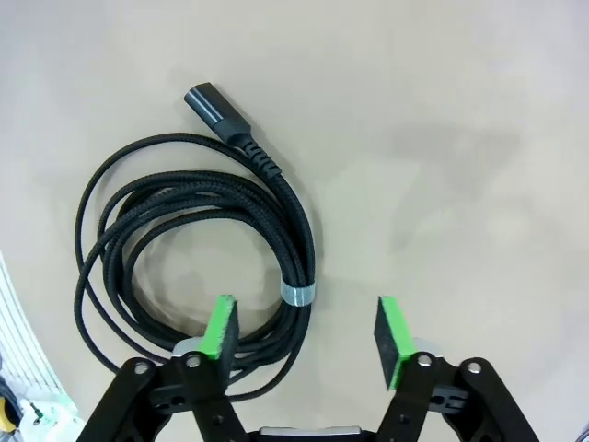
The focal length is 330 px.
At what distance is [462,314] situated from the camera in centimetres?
18.9

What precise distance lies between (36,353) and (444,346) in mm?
592

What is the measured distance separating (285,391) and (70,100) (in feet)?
0.762

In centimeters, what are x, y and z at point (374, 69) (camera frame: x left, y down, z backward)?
(-3.8, -7.6, -14.6)

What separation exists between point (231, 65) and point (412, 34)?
9.1cm

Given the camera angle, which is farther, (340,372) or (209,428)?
(340,372)

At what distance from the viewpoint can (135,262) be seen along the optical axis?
0.172 meters

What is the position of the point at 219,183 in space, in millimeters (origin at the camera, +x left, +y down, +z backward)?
(35, -20, -151)

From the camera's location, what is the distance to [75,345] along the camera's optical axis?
21.0 centimetres

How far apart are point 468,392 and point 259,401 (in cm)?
17.0

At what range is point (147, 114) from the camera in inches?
6.10

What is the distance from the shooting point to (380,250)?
176 millimetres

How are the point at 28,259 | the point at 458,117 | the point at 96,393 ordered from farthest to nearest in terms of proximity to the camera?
the point at 96,393 > the point at 28,259 > the point at 458,117

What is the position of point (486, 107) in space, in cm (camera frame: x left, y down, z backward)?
(-10.1, -6.3, -14.8)

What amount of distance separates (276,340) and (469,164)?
144 mm

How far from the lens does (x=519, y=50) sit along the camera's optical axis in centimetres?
13.5

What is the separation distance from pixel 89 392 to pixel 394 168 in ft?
0.975

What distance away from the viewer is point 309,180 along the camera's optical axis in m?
0.165

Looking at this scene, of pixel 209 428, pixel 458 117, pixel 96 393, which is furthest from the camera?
pixel 96 393

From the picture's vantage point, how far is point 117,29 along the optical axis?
0.139 m

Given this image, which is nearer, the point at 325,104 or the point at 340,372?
the point at 325,104

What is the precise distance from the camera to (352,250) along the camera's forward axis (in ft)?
0.578

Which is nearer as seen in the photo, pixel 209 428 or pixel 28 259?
pixel 209 428
